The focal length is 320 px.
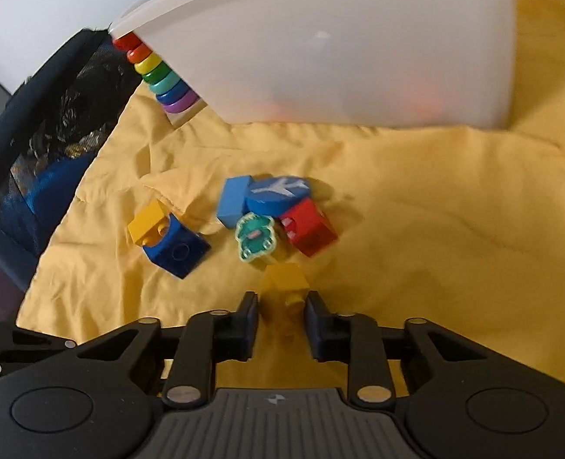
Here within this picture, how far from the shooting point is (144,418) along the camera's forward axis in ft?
0.151

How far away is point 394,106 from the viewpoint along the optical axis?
170 millimetres

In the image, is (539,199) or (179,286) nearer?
(539,199)

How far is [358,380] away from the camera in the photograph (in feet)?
0.207

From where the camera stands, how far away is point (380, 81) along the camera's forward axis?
157 mm

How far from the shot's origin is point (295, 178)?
0.195 meters

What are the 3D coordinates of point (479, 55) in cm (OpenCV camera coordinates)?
(8.8, -7.8, 11.1)

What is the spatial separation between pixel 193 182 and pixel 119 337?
6.75 inches

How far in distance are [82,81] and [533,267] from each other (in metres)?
1.132

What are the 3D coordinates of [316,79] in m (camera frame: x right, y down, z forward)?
(0.020, -0.088, 0.176)

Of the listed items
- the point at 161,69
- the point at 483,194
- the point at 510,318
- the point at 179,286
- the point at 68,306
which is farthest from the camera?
the point at 161,69

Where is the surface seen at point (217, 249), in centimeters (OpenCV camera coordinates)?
(-4.1, 1.3, 20.6)

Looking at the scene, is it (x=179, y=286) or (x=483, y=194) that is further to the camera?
(x=179, y=286)

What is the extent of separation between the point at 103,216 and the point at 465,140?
1.033ft

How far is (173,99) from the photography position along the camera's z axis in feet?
1.014

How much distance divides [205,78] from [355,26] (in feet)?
0.436

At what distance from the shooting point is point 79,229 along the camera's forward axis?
305 millimetres

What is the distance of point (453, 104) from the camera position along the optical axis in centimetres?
14.6

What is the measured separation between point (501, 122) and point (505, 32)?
0.061 m

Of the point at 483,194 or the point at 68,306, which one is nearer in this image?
the point at 483,194

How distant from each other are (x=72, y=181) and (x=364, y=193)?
768 mm

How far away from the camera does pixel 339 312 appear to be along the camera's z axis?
149 mm

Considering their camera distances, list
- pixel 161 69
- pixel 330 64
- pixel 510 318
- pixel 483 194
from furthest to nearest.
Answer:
pixel 161 69 → pixel 330 64 → pixel 483 194 → pixel 510 318
